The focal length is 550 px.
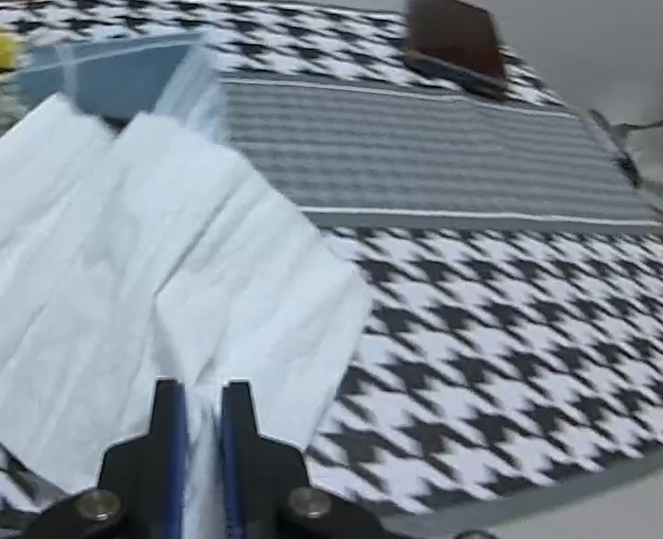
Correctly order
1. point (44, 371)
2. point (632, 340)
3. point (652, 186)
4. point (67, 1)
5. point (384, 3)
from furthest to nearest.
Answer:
point (652, 186) → point (384, 3) → point (67, 1) → point (632, 340) → point (44, 371)

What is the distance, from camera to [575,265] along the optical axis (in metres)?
0.247

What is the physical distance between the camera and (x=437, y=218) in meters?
0.242

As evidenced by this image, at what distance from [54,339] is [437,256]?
151 millimetres

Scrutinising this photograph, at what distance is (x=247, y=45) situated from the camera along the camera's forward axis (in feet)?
1.043

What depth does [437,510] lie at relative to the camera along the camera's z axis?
15.3cm

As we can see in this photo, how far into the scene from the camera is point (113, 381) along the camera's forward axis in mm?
130

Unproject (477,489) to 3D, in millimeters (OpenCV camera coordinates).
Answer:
(49, 68, 160)

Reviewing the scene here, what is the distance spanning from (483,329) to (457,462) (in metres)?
0.058

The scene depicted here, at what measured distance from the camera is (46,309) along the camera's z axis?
14.0cm

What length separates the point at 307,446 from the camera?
157 mm

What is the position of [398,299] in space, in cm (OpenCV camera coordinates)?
(2.5, 1.1, 20.5)

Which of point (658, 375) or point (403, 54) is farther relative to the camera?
point (403, 54)

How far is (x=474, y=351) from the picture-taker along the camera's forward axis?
197 mm

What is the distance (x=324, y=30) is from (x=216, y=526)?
331 millimetres

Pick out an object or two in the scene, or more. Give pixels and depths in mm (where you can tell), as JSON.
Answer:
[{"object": "mask", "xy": [128, 77]}, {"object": "white cloth", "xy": [110, 236]}, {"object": "houndstooth tabletop", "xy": [513, 306], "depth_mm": 218}]

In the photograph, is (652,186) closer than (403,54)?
No
